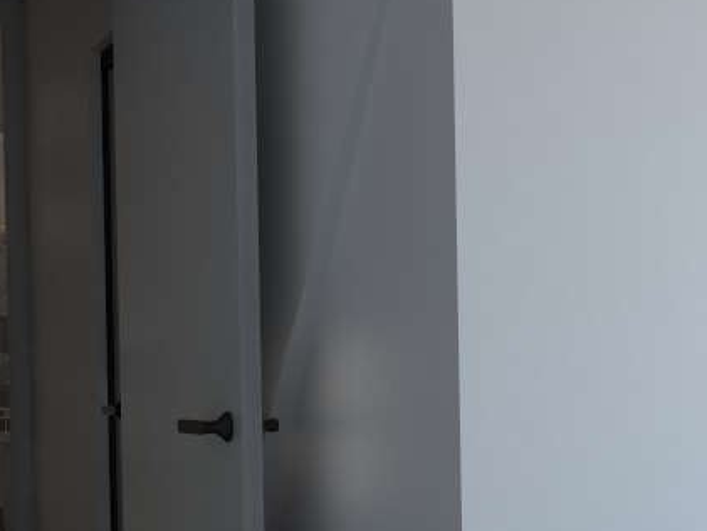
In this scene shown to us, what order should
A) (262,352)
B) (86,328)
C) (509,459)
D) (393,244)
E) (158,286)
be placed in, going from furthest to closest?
(86,328) > (158,286) > (262,352) > (393,244) > (509,459)

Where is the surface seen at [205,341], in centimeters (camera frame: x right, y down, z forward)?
(-30, 16, 309)

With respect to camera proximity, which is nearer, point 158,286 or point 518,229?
point 518,229

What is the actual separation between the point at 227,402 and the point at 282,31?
2.47 feet

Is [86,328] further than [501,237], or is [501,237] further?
[86,328]

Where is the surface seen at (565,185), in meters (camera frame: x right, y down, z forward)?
(0.36, -0.14, 2.50)

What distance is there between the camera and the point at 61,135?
5.32 metres

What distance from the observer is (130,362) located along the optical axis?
3656 millimetres

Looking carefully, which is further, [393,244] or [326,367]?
[326,367]

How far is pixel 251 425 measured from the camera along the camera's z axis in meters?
2.88

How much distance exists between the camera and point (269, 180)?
3.12 meters

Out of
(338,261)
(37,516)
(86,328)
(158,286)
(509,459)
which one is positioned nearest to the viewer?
(509,459)

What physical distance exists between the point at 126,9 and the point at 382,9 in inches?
45.4

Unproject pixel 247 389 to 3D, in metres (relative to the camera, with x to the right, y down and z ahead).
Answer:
(-0.20, 0.24, 2.88)

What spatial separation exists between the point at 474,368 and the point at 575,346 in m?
0.20

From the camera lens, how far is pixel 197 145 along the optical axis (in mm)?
3147

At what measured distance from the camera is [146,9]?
3513 millimetres

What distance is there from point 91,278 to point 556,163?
2668mm

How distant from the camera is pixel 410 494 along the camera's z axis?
257 centimetres

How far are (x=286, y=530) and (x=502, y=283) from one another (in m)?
0.99

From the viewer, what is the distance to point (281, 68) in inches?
121

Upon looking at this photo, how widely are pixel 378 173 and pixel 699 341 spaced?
0.65 m

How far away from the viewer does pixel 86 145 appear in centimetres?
495
